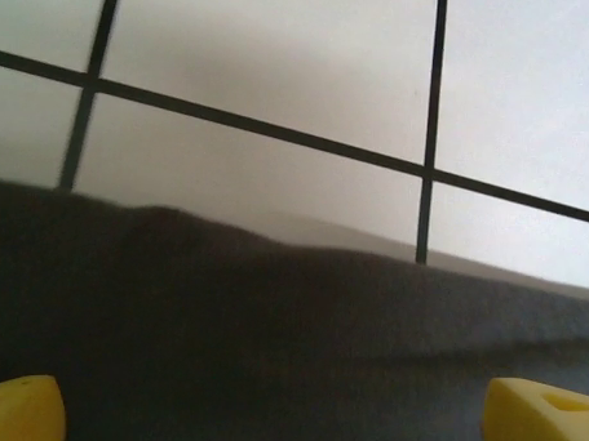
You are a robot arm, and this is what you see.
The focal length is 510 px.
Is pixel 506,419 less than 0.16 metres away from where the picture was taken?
yes
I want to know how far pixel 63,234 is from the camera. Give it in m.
0.114 metres
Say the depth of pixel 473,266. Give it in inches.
6.3 inches
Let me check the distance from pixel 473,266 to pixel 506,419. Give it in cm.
7.5 centimetres
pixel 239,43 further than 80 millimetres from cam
yes
